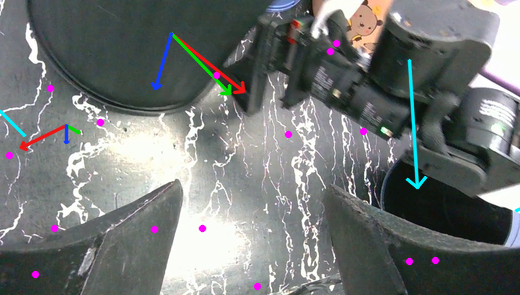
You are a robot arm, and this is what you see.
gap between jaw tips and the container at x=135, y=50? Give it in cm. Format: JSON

{"answer_cm": 19.0}

